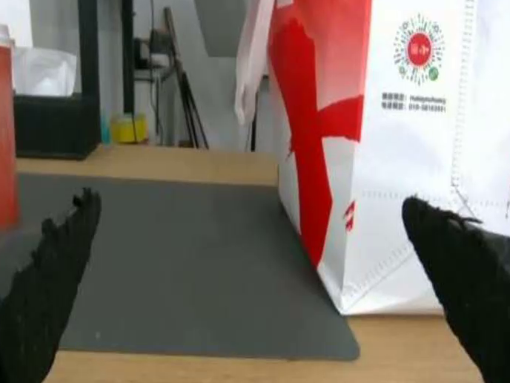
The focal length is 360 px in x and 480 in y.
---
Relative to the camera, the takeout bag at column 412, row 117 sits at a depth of 336 mm.
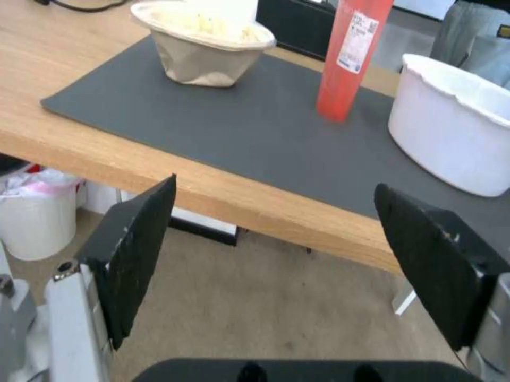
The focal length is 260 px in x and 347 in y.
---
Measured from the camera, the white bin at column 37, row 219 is 828 mm away.
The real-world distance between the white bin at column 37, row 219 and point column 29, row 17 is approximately 610 mm.
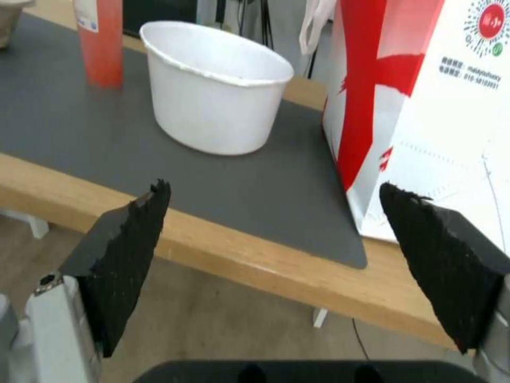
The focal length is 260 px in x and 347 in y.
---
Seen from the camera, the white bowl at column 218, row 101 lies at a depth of 318 mm.
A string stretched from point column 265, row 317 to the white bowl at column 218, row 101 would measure 1033 mm.
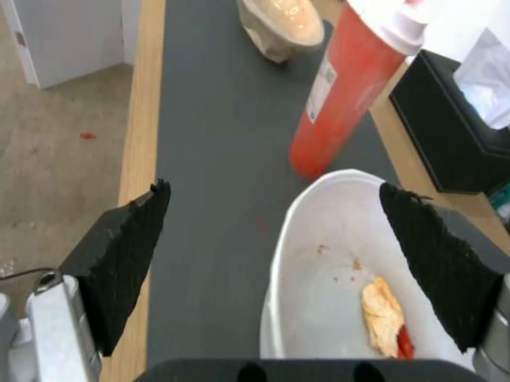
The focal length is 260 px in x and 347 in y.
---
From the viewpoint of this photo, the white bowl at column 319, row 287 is 299 mm away.
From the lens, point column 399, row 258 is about 298 mm away.
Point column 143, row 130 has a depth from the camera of 318 mm.
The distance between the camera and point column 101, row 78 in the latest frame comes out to 1263 mm.
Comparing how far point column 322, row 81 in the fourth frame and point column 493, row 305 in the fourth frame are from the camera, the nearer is point column 493, row 305 in the fourth frame.
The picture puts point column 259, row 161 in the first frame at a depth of 826 mm.
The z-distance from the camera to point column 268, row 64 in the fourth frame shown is 441 mm.
